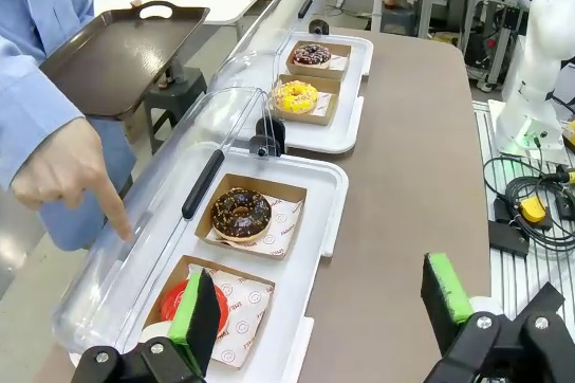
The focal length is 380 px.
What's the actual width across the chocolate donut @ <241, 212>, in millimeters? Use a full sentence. The real width of the chocolate donut @ <241, 212> is roughly 90 mm.
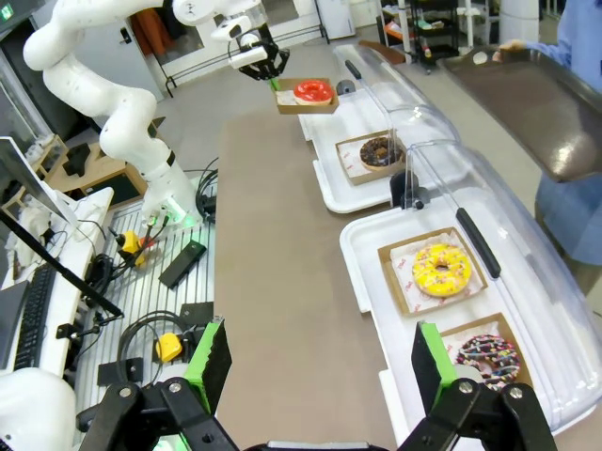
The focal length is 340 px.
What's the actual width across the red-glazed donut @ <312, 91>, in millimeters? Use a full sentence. The real width of the red-glazed donut @ <312, 91> is roughly 91 mm.
